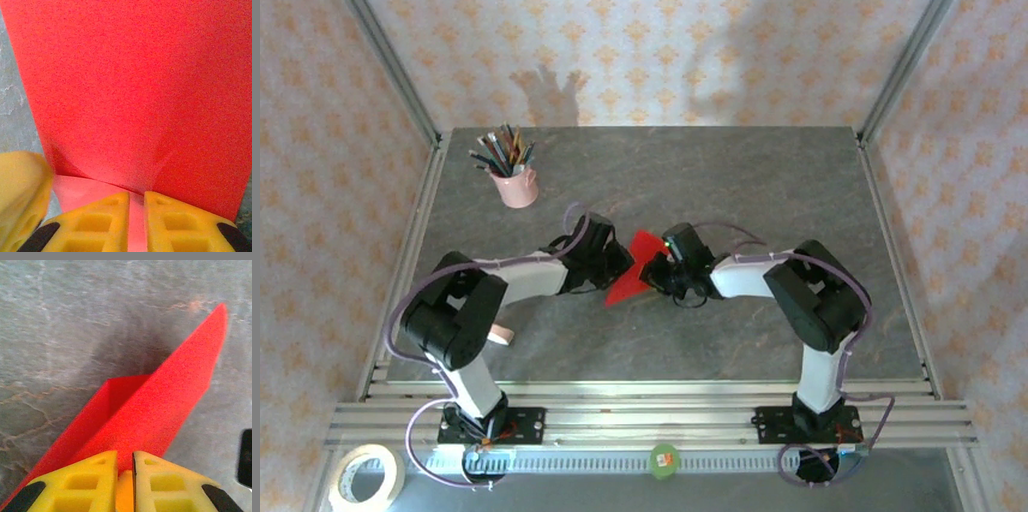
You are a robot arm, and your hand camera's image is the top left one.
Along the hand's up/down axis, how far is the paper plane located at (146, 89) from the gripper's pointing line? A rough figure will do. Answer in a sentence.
The gripper's vertical error to the paper plane located at (146, 89), expressed in its own frame, is 0.05 m up.
